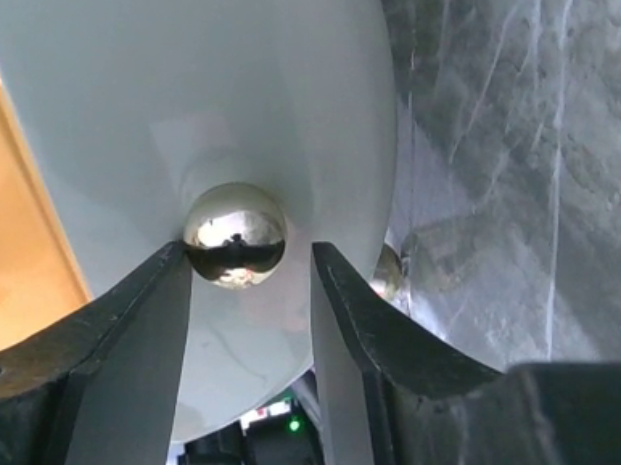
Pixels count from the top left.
The small chrome knob at pixel x=235, y=230 has a depth from the camera of 14.0 cm.
From the image, the width of the small chrome knob at pixel x=235, y=230 is estimated at 2.3 cm.
